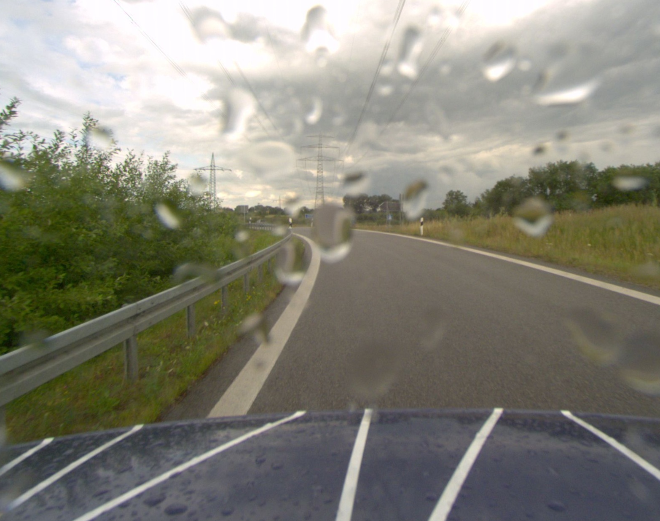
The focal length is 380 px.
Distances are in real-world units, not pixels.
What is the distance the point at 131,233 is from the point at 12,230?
2170 mm

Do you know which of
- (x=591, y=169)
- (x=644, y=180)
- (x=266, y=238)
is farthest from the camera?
(x=591, y=169)

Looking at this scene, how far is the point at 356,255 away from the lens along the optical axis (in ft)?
47.5

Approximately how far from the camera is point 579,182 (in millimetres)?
48273

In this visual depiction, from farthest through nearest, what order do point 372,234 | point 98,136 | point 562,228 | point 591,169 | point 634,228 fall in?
point 591,169, point 372,234, point 562,228, point 634,228, point 98,136

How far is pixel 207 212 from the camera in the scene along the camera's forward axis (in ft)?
35.6

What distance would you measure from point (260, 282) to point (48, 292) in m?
4.64

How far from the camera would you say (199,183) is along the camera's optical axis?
9208mm

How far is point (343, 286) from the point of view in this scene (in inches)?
345

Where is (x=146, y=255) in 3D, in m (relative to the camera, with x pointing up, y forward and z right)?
(0.11, 6.95, -3.06)

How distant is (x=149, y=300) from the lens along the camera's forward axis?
673 centimetres

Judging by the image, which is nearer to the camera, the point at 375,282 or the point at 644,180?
the point at 375,282

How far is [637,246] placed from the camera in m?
11.0

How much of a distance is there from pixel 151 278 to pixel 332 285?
3677 mm

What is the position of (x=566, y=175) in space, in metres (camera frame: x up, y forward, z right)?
(11.39, 47.67, 32.10)

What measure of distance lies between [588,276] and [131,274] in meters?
9.09

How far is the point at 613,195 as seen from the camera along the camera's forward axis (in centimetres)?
4385

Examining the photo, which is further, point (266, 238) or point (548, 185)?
point (548, 185)

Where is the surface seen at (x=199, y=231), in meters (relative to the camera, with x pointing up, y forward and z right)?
(0.75, 9.71, -3.11)

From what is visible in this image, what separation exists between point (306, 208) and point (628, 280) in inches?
2451

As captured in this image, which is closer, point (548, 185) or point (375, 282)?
point (375, 282)

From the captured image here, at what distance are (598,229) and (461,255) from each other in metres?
6.19

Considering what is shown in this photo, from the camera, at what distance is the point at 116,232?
6.38m
